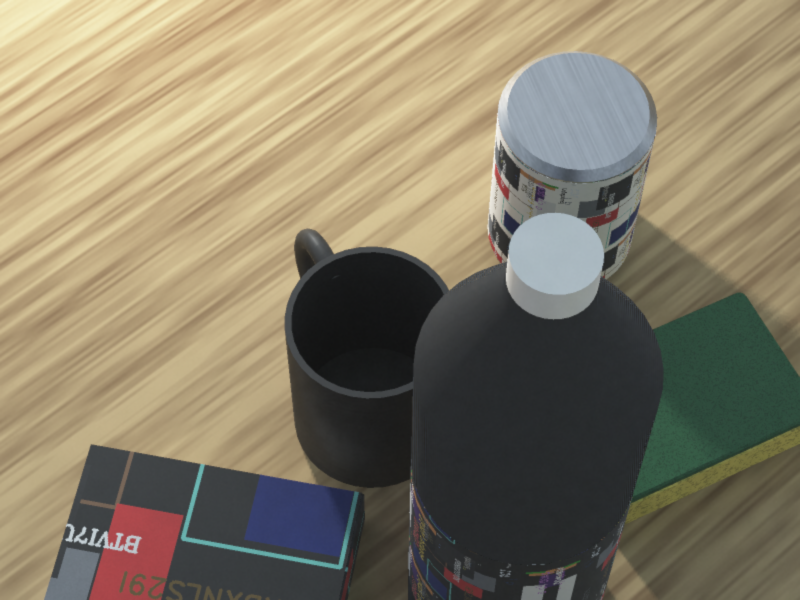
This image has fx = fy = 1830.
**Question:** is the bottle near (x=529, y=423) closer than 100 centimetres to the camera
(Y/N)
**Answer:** Y

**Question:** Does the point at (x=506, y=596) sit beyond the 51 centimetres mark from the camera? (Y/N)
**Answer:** Y

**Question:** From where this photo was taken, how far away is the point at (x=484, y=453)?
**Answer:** About 62.3 centimetres

